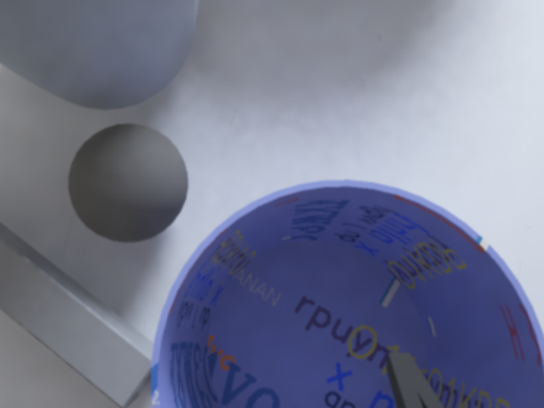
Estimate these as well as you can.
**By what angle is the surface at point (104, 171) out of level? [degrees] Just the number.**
10

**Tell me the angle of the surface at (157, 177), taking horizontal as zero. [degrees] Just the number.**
38

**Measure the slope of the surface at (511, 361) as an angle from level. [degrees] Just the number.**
88

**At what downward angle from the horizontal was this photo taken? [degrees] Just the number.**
81

